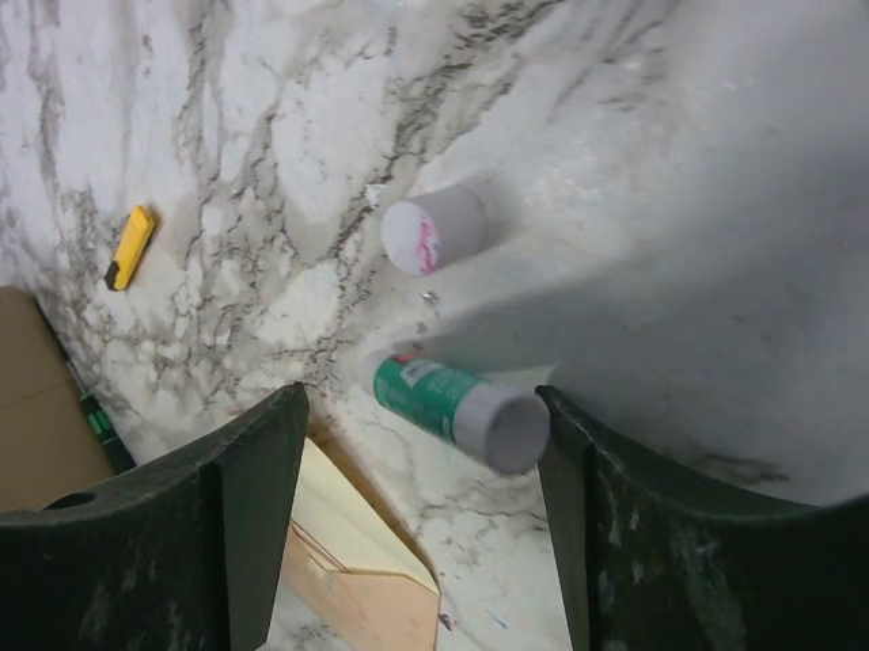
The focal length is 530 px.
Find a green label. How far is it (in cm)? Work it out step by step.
Pixel: (421, 389)
Endpoints: (410, 419), (434, 362)
Size in pixels = √((434 − 410)² + (419 − 362)²) = 62 px
True size ≈ 1.8 cm
Distance from the camera = focal length × true size ÷ size in pixels = 530 × 1.8 ÷ 62 = 15.4 cm
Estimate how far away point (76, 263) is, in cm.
38.7
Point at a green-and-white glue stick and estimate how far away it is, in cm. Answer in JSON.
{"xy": [493, 421], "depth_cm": 12.1}
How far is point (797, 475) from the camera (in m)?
0.115
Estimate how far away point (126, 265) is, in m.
0.301
